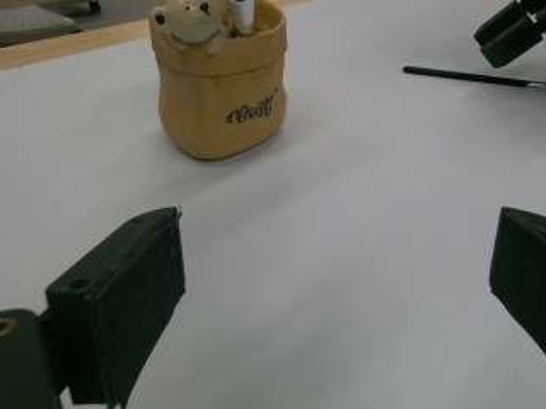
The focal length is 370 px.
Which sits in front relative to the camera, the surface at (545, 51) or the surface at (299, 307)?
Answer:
The surface at (299, 307)
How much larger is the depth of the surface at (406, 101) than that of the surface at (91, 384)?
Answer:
~236mm
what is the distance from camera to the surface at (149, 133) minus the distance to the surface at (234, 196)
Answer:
~41mm
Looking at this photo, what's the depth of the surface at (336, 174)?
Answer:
~239mm
